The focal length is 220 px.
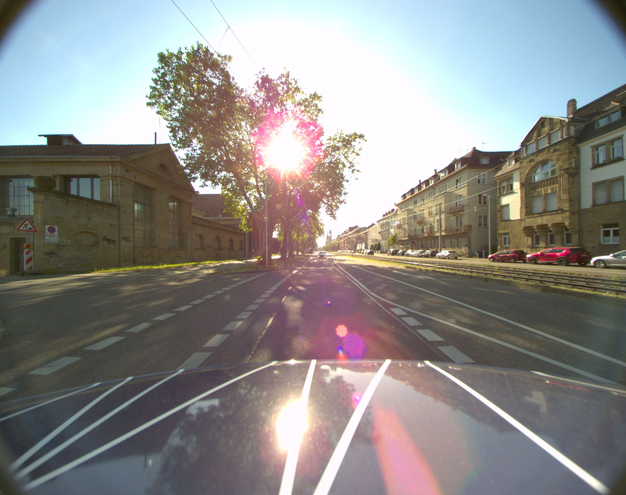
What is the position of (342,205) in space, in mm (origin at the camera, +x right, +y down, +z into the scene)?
(4811, -7546, 37286)

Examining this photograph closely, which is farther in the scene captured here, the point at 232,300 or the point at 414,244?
the point at 414,244

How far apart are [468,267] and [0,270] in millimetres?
29959

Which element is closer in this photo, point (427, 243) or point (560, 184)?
point (560, 184)

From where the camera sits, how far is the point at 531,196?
85.2 ft

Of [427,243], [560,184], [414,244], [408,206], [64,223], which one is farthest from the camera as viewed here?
[408,206]

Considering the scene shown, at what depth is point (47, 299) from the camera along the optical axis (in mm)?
6779

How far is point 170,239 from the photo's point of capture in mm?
21793

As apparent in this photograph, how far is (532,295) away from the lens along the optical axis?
270 inches

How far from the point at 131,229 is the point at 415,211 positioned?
58230 mm

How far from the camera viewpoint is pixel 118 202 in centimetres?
1578

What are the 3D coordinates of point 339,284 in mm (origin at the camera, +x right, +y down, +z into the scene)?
(1136, 1549, 9825)

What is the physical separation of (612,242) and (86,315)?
35.5 meters

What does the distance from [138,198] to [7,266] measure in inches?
325

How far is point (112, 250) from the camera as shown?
1534 centimetres

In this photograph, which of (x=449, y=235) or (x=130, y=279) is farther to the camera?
(x=449, y=235)

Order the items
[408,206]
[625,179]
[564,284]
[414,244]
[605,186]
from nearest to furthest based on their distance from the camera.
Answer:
[564,284] → [625,179] → [605,186] → [414,244] → [408,206]

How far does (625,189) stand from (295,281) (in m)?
29.2

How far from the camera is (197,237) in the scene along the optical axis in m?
27.2

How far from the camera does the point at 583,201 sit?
2162 centimetres

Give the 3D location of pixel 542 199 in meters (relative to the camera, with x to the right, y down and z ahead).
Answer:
(25.76, -5.69, 24.79)

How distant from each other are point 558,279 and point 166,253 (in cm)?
2811

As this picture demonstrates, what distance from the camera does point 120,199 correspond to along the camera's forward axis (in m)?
15.9
